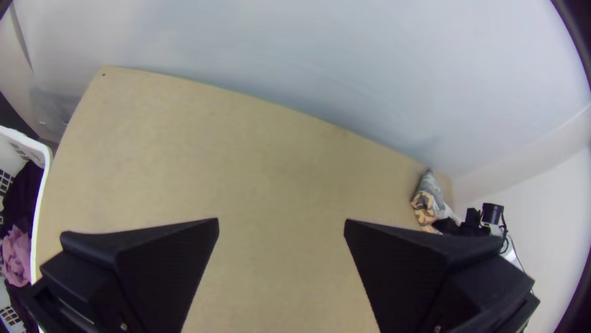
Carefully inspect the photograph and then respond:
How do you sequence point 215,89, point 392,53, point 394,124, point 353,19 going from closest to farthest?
point 353,19, point 392,53, point 215,89, point 394,124

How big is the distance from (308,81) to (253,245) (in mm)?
333

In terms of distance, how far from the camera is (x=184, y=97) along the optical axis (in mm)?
369

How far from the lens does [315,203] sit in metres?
0.403

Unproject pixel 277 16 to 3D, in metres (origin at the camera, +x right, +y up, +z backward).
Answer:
(-0.005, 0.247, -0.278)

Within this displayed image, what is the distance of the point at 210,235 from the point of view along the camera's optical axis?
0.097m

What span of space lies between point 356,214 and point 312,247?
129 millimetres

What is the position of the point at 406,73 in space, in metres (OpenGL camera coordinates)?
(0.261, 0.200, -0.350)

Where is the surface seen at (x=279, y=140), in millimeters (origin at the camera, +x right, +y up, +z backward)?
(-3, 58, -416)

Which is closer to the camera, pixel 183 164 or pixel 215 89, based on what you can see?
pixel 183 164

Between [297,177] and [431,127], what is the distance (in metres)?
0.442

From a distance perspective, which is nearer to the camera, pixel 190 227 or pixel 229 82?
pixel 190 227

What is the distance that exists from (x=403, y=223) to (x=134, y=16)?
0.762 metres

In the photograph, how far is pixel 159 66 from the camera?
35.6 cm

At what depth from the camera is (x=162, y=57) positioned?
33.5 centimetres

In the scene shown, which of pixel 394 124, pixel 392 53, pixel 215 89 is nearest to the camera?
pixel 392 53

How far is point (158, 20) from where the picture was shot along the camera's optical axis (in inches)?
10.12

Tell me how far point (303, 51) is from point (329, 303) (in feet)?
1.556

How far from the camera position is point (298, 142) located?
0.433m

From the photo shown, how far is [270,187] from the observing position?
378 mm

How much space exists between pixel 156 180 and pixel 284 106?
0.321 m

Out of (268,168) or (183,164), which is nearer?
(183,164)

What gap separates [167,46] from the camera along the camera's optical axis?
31.5 centimetres
